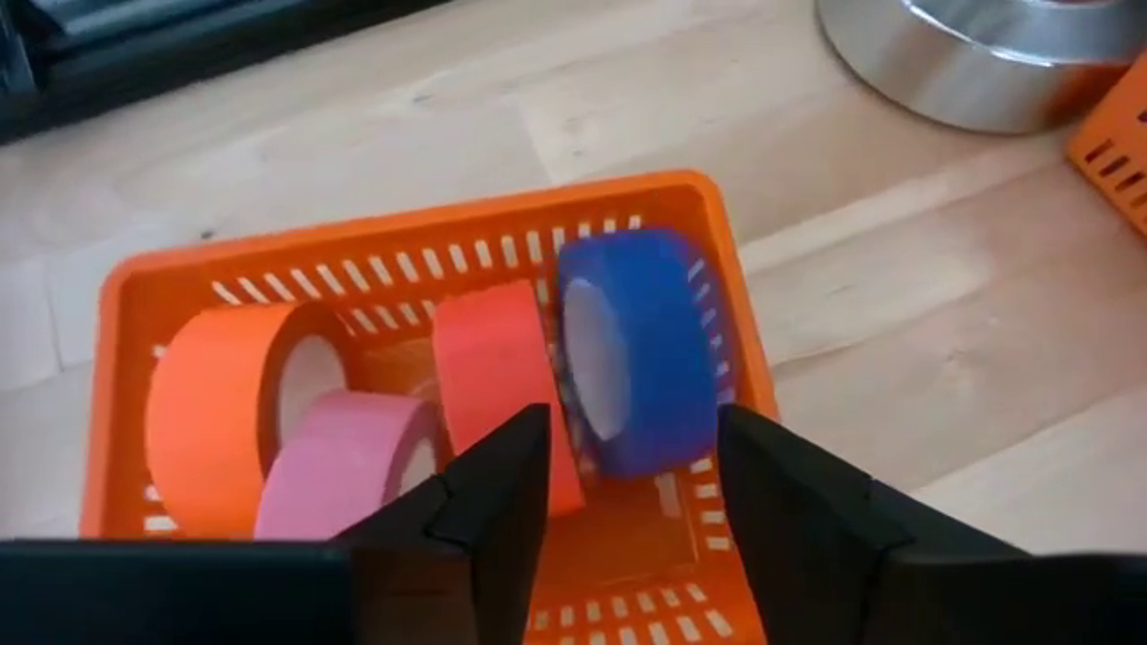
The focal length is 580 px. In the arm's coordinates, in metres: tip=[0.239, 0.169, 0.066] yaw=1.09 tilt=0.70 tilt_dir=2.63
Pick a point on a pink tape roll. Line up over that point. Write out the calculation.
Pink tape roll: at (361, 450)
Where the gripper would land: (620, 449)
Offset right in the picture ≈ -0.058 m
Offset up in the picture ≈ -0.002 m
Picture right, in the arm's axes = (cos(yaw), sin(yaw)) = (cos(1.09), sin(1.09)) = (0.462, 0.887)
Picture up, in the arm's axes = (-sin(yaw), cos(yaw)) = (-0.887, 0.462)
Move = offset right × picture right + offset up × picture up = -0.058 × (0.462, 0.887) + (-0.002) × (-0.887, 0.462) = (-0.025, -0.052) m
Goal = tip + move = (0.239, 0.169) + (-0.025, -0.052) = (0.214, 0.117) m
Distance to move = √((-0.025)² + (-0.052)²) = 0.058 m
Lined up before moving (within 0.02 m)? 0.058 ≥ 0.02, so no
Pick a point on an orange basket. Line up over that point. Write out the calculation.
Orange basket: at (638, 583)
Where the gripper would land: (620, 449)
Offset right in the picture ≈ 0.009 m
Offset up in the picture ≈ -0.032 m
Picture right, in the arm's axes = (cos(yaw), sin(yaw)) = (cos(1.09), sin(1.09)) = (0.462, 0.887)
Picture up, in the arm's axes = (-sin(yaw), cos(yaw)) = (-0.887, 0.462)
Move = offset right × picture right + offset up × picture up = 0.009 × (0.462, 0.887) + (-0.032) × (-0.887, 0.462) = (0.033, -0.007) m
Goal = tip + move = (0.239, 0.169) + (0.033, -0.007) = (0.272, 0.162) m
Distance to move = √(0.033² + (-0.007)²) = 0.034 m
Lined up before moving (within 0.02 m)? 0.034 ≥ 0.02, so no
